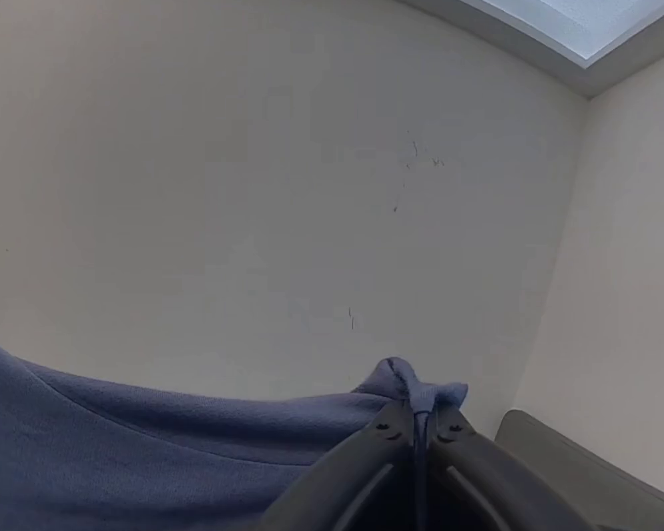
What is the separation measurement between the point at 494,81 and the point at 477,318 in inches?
36.51

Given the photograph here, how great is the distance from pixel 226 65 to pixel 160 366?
1058 millimetres

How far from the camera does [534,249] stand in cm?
126.6

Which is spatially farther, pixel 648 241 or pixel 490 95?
pixel 490 95

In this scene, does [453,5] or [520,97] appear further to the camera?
[520,97]

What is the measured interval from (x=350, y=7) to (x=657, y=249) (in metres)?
1.378

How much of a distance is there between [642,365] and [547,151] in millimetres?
917

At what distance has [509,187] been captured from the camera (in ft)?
4.161

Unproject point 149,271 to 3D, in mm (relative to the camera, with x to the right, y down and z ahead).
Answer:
(-619, 23, 1207)

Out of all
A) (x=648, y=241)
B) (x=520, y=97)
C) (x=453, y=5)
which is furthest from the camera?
(x=520, y=97)

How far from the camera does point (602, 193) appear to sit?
3.582ft

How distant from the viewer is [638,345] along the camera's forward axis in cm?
76.2

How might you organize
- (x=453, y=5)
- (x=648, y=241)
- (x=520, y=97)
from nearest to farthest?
(x=648, y=241), (x=453, y=5), (x=520, y=97)

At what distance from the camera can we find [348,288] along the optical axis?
1233 millimetres

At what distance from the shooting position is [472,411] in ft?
4.067

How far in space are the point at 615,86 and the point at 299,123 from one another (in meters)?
1.281

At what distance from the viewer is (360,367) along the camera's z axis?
4.029 feet

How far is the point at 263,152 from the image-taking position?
4.046 ft

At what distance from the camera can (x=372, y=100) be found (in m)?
1.253

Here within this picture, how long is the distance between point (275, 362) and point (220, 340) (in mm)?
194

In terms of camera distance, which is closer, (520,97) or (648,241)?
(648,241)

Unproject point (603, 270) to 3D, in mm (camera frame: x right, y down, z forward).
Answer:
(853, 24, 992)

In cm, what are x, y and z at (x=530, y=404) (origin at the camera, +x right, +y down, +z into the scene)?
(67.4, 50.5, 115.3)
